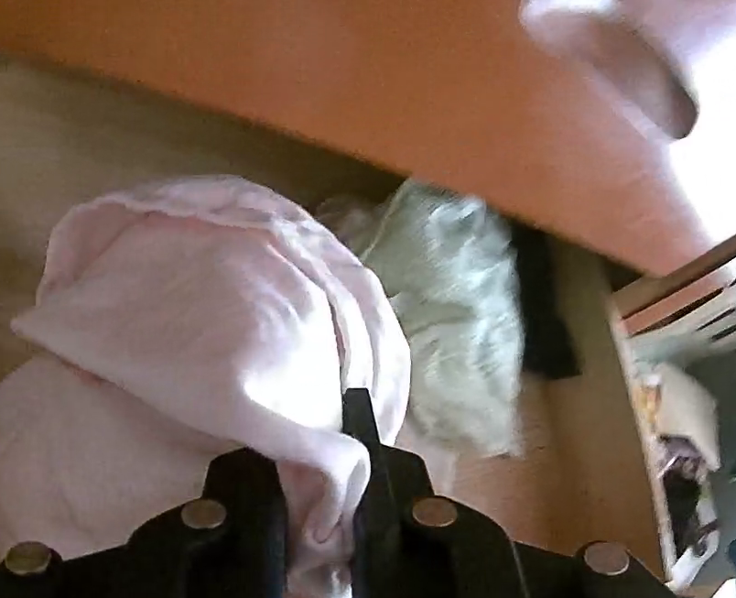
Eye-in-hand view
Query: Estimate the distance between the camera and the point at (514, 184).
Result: 7.5 inches.
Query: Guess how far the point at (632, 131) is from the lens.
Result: 6.8 inches.
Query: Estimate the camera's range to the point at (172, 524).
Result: 2.9 inches.
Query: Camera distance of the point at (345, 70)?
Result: 5.1 inches.
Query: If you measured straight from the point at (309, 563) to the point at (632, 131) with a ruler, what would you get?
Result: 6.5 inches.
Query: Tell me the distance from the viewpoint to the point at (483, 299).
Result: 10.3 inches.
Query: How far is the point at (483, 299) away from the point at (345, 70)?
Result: 6.2 inches.
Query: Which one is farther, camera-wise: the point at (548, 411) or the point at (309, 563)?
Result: The point at (548, 411).
